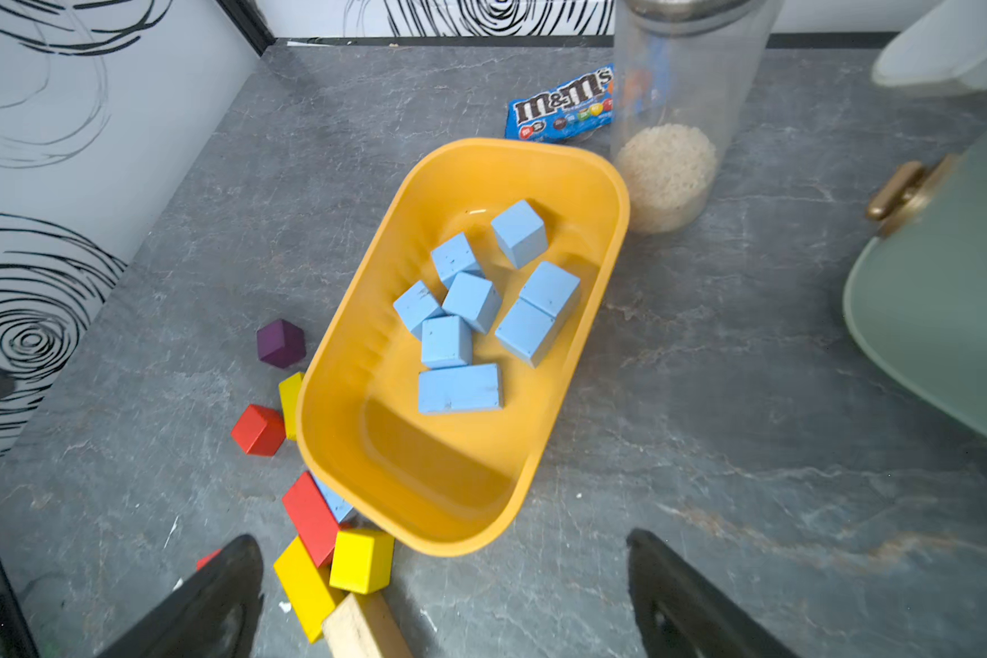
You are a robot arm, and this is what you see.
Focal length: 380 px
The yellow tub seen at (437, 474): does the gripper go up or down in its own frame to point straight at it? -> down
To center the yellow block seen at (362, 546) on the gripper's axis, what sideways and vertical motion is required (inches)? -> 2 to the left / 5 down
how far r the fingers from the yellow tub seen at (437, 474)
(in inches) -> 7
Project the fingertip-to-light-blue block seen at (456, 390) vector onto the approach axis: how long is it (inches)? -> 6
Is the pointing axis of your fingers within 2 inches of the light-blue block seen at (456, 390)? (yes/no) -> No.
